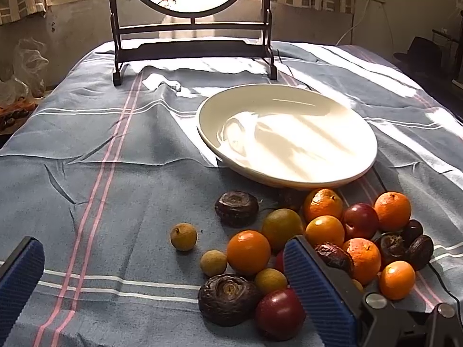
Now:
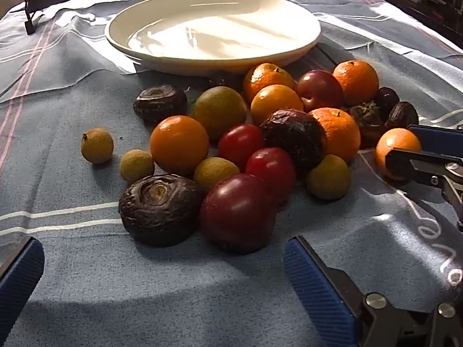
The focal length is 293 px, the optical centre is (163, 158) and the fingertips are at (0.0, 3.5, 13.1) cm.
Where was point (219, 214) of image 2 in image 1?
[269, 315]
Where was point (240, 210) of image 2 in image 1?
[282, 314]
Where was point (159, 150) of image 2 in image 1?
[233, 255]
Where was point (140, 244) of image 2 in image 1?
[208, 321]
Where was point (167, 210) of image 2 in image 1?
[234, 305]
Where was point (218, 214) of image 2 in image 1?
[268, 315]
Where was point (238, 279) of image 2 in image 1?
out of view
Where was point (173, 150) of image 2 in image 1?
[244, 259]
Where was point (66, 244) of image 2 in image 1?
[153, 312]
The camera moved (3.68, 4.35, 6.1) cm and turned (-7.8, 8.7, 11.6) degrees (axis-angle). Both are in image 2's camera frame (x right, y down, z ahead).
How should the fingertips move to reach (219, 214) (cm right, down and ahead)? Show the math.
In image 1: (269, 315)
Lens distortion: too large to triangulate
Depth by eye ≈ 13.0 cm
Right of the camera = (x - centre x) × depth / focal length = (219 - 163) × 13.0 / 293 = 2.5 cm
Down from the camera = (y - centre y) × depth / focal length = (214 - 158) × 13.0 / 293 = 2.5 cm
From the fingertips = (right, down, depth) - fingertips = (2.5, 2.5, 13.0) - (0.0, 3.5, 13.1) = (2.5, -1.0, -0.1) cm
Between the fingers? maybe
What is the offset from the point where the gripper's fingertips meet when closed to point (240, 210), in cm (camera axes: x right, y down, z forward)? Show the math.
In image 1: (282, 314)
Lens distortion: too large to triangulate
Depth by eye ≈ 12.8 cm
Right of the camera ≈ 3.5 cm
Down from the camera ≈ 2.4 cm
From the fingertips = (right, down, depth) - fingertips = (3.5, 2.4, 12.8) - (0.0, 3.5, 13.1) = (3.5, -1.1, -0.3) cm
Between the fingers? maybe
